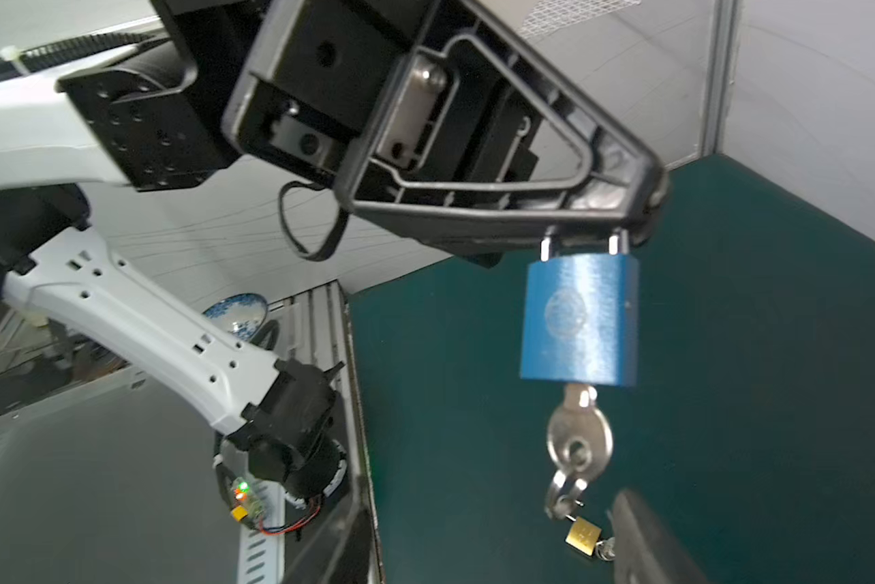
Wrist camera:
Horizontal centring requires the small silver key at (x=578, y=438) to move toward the left.
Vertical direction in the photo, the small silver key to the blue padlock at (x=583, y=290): up.
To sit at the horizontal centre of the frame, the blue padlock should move left.
